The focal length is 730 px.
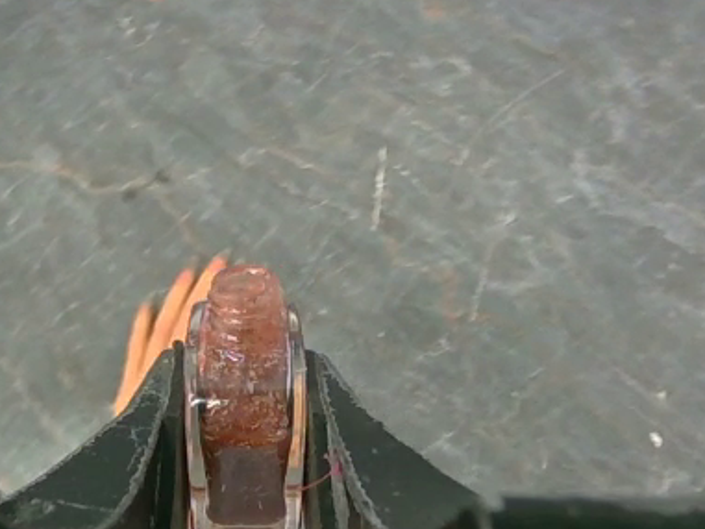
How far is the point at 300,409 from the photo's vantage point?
0.382 ft

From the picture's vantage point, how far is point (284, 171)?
1.696 ft

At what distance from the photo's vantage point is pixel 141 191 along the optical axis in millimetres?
508

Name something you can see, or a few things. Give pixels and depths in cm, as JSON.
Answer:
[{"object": "small dark red bottle", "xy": [241, 402], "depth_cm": 11.3}]

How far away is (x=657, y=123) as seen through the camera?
539 millimetres

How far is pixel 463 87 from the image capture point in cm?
55.1

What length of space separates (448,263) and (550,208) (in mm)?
82

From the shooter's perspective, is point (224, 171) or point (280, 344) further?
point (224, 171)

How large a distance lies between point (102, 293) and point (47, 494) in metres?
0.417

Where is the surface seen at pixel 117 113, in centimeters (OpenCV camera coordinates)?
(-18.0, -11.6, 53.8)

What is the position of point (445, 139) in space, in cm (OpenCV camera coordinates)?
(6.5, -8.9, 53.1)

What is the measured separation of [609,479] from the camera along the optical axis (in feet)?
1.406

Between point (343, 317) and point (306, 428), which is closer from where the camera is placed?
point (306, 428)

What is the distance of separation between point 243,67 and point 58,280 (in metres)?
0.218

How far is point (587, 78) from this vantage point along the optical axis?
1.827 feet

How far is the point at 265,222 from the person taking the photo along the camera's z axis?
498mm

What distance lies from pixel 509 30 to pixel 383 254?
8.61 inches

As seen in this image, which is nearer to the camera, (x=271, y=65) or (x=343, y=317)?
(x=343, y=317)
